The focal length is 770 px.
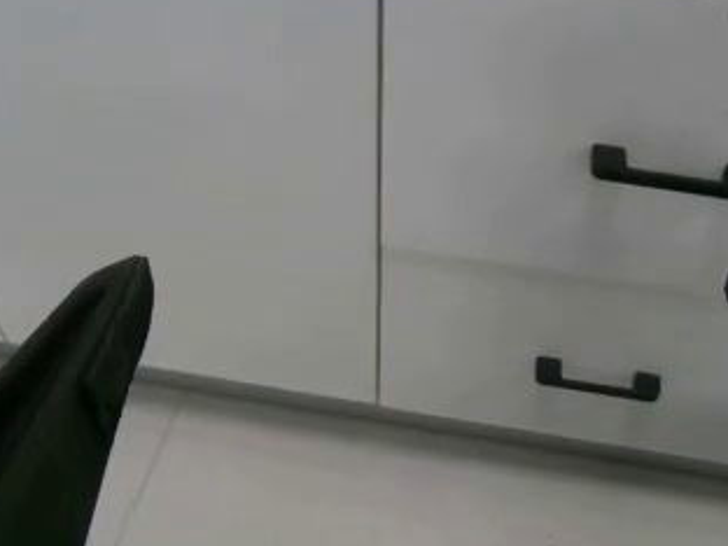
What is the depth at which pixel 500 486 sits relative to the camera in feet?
2.483

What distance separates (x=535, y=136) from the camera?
0.463 metres

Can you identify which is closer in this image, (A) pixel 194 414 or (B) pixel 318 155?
(B) pixel 318 155

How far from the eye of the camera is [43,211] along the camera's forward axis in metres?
0.593

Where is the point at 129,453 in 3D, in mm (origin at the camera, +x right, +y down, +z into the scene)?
(-238, 186, 779)

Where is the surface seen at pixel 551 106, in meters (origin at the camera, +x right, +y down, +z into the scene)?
(0.110, -0.096, 0.446)

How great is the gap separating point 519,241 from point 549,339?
10.5cm

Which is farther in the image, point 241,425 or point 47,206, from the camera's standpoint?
point 241,425

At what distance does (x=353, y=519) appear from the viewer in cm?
73.1

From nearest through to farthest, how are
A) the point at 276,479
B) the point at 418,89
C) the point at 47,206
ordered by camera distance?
1. the point at 418,89
2. the point at 47,206
3. the point at 276,479

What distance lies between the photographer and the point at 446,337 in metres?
0.609

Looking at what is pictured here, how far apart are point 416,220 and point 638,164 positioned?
0.149m

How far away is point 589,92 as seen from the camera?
1.427ft

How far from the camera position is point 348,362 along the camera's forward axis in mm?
659

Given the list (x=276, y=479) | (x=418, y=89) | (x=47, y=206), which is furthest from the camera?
(x=276, y=479)

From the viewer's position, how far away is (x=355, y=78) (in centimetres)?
45.9

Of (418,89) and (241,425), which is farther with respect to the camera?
(241,425)

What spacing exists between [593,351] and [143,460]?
46.2 centimetres

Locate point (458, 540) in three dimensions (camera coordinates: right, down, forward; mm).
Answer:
(93, 259, 719)

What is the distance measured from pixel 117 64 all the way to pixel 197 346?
27.7 cm

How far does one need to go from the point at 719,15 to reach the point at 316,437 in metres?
0.555

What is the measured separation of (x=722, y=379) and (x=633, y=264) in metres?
0.149

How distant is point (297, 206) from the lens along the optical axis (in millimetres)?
540
